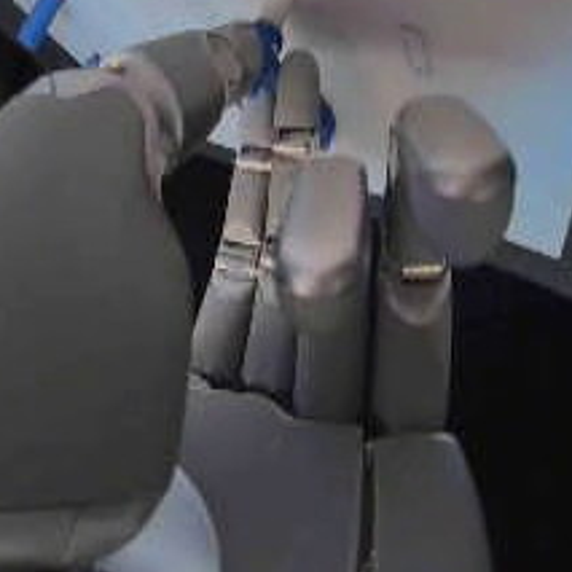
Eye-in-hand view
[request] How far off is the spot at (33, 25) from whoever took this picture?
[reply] 16.4 centimetres
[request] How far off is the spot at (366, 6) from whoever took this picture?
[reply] 10.9 centimetres
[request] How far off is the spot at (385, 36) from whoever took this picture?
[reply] 11.7 centimetres
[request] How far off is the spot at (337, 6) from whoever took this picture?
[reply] 11.4 centimetres
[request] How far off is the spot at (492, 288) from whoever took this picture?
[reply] 25.1 centimetres
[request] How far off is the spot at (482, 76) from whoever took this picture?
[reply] 11.1 centimetres
